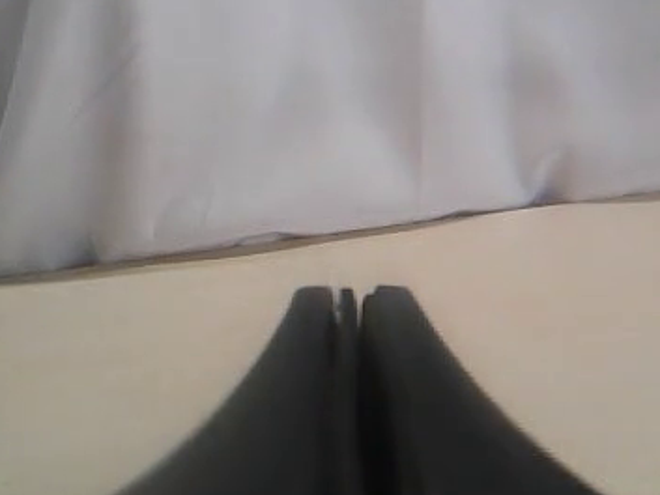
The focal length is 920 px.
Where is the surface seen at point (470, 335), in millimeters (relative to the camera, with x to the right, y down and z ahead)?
(85, 53, 562)

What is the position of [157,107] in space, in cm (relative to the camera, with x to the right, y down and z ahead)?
(-11.7, -9.6, 62.6)

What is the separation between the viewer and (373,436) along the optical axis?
9.6cm

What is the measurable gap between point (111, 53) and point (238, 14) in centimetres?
8.8

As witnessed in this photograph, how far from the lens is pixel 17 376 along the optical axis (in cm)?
56.9

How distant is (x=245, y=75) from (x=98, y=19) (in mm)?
104

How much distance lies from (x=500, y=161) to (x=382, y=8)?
15.8 centimetres

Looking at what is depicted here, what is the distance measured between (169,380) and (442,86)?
0.29m

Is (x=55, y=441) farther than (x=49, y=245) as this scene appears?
No

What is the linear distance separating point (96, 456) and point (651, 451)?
0.907ft

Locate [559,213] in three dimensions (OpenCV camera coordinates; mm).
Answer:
(179, -26, 712)

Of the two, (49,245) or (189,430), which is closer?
(189,430)

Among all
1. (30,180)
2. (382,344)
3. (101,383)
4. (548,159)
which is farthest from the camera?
(548,159)

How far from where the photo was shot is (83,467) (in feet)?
1.59

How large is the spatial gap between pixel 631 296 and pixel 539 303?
0.06 metres

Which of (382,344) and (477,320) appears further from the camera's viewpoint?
(477,320)

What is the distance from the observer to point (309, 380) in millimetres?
91

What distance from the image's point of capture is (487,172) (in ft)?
2.35

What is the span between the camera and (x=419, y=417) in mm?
84

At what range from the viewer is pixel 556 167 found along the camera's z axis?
0.73 m

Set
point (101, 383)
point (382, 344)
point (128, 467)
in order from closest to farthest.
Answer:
1. point (382, 344)
2. point (128, 467)
3. point (101, 383)

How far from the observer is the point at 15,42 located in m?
0.61

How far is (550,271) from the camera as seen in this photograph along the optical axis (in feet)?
2.06
